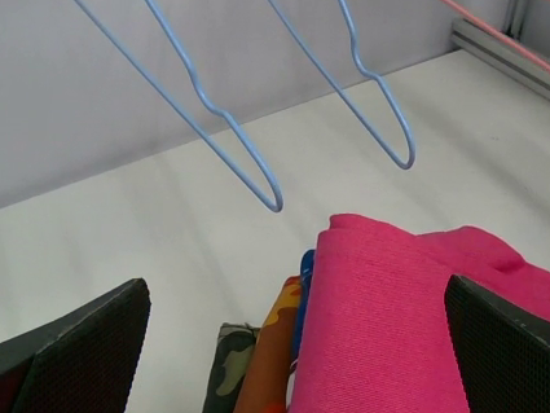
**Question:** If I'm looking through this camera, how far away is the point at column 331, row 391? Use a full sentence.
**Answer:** From the lens, the point at column 331, row 391 is about 0.269 m away.

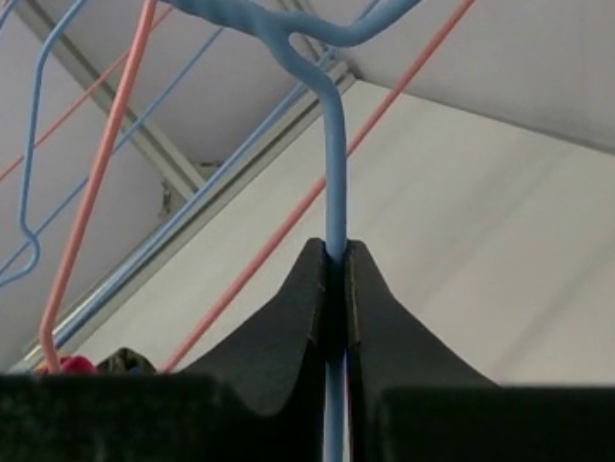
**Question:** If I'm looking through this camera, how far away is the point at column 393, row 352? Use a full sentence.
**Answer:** From the lens, the point at column 393, row 352 is about 0.087 m away.

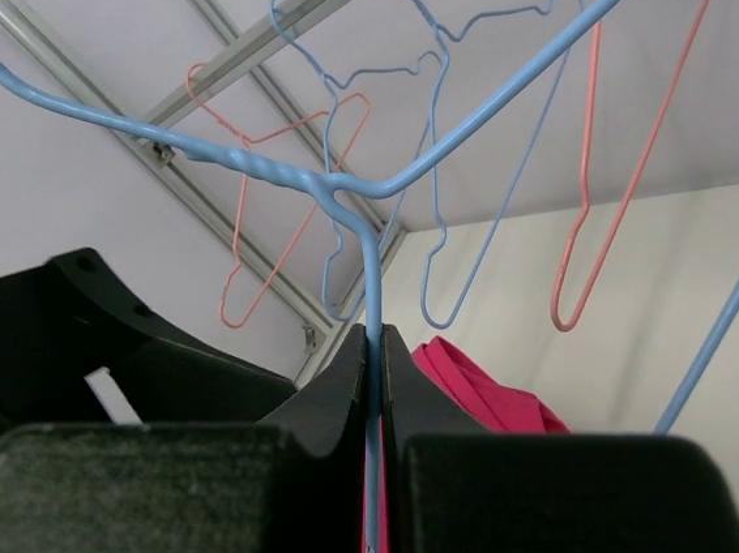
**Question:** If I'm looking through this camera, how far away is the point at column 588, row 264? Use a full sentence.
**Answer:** From the lens, the point at column 588, row 264 is about 0.723 m away.

